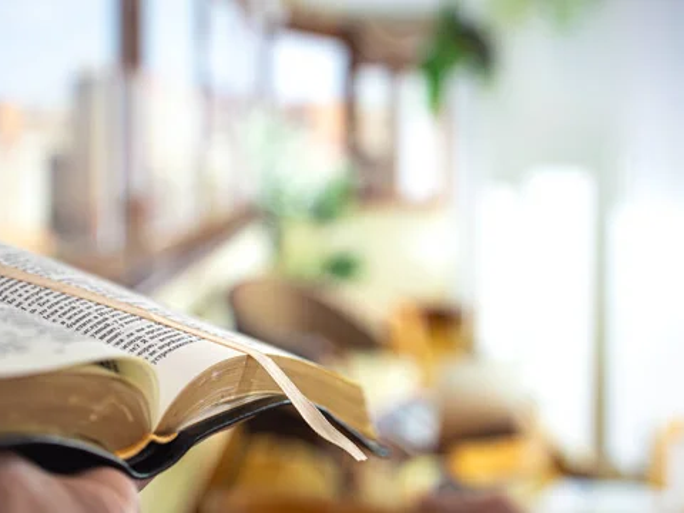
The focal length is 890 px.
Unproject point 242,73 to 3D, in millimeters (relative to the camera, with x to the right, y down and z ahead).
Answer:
(-598, -1107, 5433)

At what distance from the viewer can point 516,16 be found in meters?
3.79

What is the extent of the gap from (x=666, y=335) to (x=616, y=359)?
0.45m

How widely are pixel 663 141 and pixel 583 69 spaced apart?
2.85 ft

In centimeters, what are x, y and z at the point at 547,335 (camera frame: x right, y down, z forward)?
(84, 32, 361)

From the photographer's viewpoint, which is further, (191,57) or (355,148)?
(355,148)

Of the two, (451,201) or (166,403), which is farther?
(451,201)

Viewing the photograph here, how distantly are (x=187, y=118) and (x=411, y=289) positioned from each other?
4.12m

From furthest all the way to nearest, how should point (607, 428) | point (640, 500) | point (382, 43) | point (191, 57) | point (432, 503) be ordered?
1. point (382, 43)
2. point (191, 57)
3. point (607, 428)
4. point (640, 500)
5. point (432, 503)

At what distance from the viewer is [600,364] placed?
314cm

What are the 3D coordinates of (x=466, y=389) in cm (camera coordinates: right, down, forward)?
(49, 52, 348)

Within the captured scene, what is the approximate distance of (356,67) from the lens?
7.40 m

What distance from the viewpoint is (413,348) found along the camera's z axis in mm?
4793

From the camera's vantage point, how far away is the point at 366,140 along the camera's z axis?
7.45 meters

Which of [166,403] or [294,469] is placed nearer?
[166,403]

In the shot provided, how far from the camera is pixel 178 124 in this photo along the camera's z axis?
3.37 metres

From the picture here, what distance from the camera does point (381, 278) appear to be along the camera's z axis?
7.42m

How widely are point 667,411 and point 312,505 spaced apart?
5.08 feet

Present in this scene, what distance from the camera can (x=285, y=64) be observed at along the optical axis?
23.7ft

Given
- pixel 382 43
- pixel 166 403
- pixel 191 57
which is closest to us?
pixel 166 403

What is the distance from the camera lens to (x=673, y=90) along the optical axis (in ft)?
7.90

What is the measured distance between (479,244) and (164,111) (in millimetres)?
2664

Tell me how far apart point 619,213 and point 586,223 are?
0.28 m
